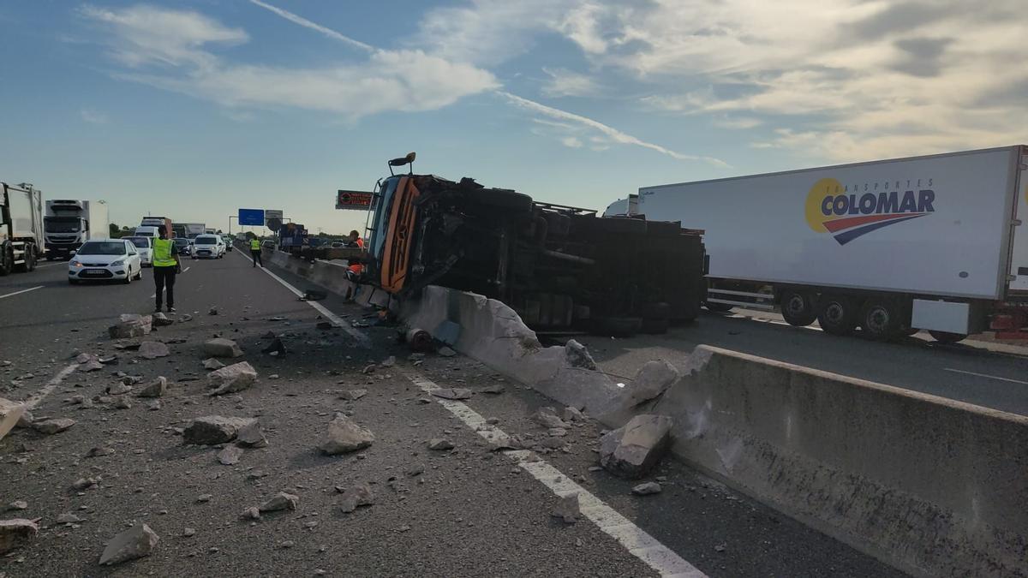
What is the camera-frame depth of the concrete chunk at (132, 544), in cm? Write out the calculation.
Edge pixels: (98, 564), (155, 531)
Physical size across the line of sight ≈ 32.2 cm
Size in pixels = √((155 - 98)² + (564 - 531)²) = 66 px
Focal length ≈ 620 px
Distance = focal length · physical size / size in pixels = 620 · 32.2 / 66 = 302.5 cm
